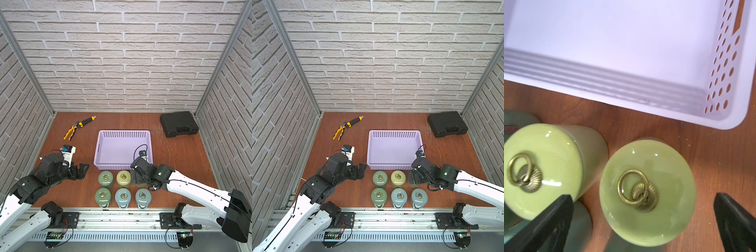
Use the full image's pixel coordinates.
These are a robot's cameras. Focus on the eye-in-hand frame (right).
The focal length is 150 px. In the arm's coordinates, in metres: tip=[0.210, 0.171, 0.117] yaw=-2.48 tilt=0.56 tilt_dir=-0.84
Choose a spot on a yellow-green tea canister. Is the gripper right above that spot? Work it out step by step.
Yellow-green tea canister: pixel (659, 163)
Where the gripper would land: (647, 195)
Error right in the picture ≈ 0.009 m
Error up in the picture ≈ 0.021 m
Picture right, in the arm's axes = (cos(yaw), sin(yaw)) = (cos(-2.48), sin(-2.48)) = (-0.789, -0.614)
Picture up, in the arm's axes = (-sin(yaw), cos(yaw)) = (0.614, -0.789)
Move = error right × picture right + error up × picture up = 0.009 × (-0.789, -0.614) + 0.021 × (0.614, -0.789) = (0.006, -0.022) m
New position = tip + move = (0.210, 0.171) + (0.006, -0.022) = (0.216, 0.149) m
Length of the move = √(0.006² + (-0.022)²) = 0.023 m
Lined up (within 0.02 m)? 0.023 ≥ 0.02, so no
